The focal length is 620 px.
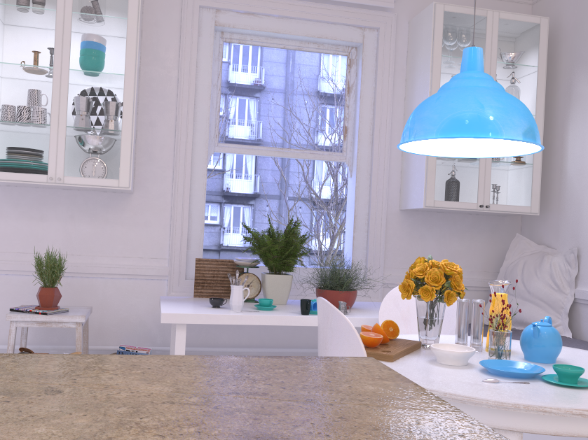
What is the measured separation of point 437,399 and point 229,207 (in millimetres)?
6732

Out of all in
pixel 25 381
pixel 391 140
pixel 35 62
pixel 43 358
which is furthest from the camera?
pixel 391 140

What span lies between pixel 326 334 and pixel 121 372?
1103mm

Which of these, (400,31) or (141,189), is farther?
(400,31)

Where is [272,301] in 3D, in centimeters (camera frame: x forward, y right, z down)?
(326, -11, 43)

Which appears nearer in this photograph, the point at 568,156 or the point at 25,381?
the point at 25,381

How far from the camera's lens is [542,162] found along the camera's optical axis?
4336 mm

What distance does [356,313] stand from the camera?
10.9 feet

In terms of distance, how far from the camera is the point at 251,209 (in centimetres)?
747

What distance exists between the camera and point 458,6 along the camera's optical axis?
400 cm

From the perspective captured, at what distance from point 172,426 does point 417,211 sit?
389 centimetres

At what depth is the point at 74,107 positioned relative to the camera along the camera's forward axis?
11.4 ft

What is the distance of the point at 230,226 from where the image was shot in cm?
741

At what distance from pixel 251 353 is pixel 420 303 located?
1.99 metres

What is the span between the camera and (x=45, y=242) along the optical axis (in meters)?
3.81

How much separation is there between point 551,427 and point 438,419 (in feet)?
3.59

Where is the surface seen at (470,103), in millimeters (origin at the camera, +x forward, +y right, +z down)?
(2304, 649, -427)

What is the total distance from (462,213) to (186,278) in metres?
1.98

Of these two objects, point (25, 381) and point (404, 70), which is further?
point (404, 70)

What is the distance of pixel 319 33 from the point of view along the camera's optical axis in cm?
424

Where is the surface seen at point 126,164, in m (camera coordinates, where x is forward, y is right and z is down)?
(3.54, -0.96, -0.32)

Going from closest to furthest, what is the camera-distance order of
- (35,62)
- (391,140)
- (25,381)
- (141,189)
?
(25,381)
(35,62)
(141,189)
(391,140)

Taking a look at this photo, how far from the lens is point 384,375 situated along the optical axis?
0.87 metres
